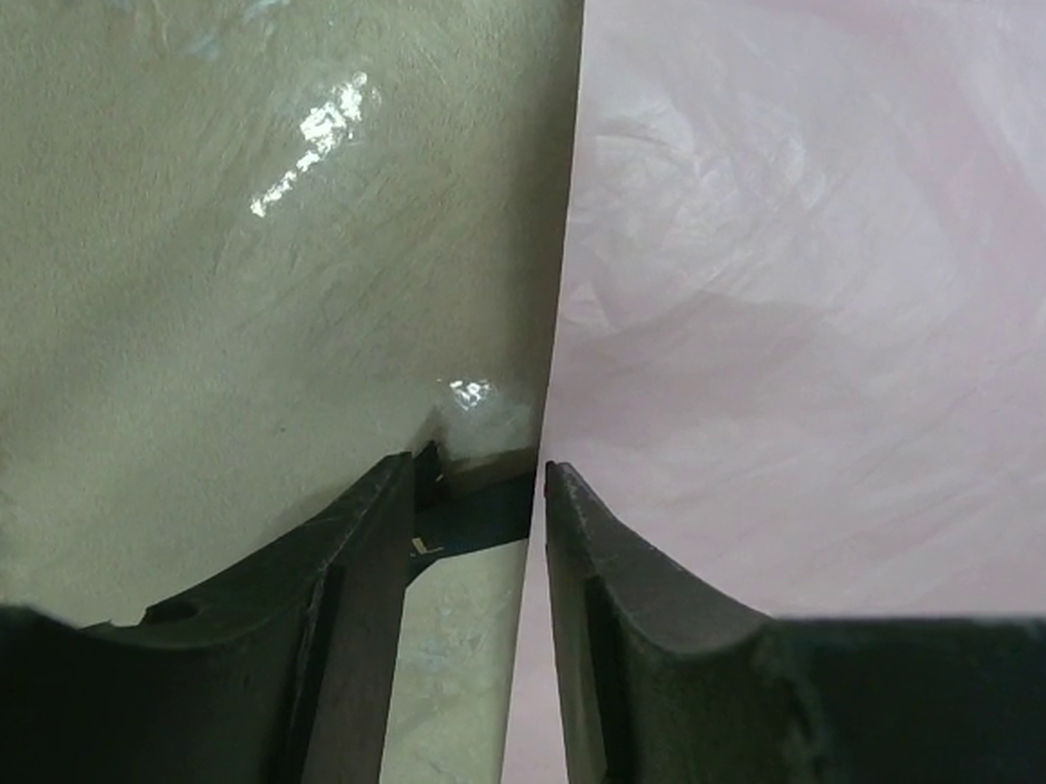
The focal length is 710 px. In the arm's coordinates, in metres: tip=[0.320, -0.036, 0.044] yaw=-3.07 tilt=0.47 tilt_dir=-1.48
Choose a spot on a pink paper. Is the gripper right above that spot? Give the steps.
Pink paper: at (817, 385)
Spot straight below the gripper: (484, 408)
Offset right in the picture ~ 0.084 m
Offset up in the picture ~ 0.006 m
Picture right, in the arm's axes = (cos(yaw), sin(yaw)) = (cos(-3.07), sin(-3.07)) = (-0.997, -0.072)
Picture up, in the arm's axes = (-sin(yaw), cos(yaw)) = (0.072, -0.997)
Move = offset right * picture right + offset up * picture up = 0.084 * (-0.997, -0.072) + 0.006 * (0.072, -0.997) = (-0.083, -0.012) m
Goal = tip + move = (0.320, -0.036) + (-0.083, -0.012) = (0.237, -0.048) m
Length of the move = sqrt((-0.083)**2 + (-0.012)**2) = 0.084 m
Lined up (within 0.02 m)? 0.084 >= 0.02, so no
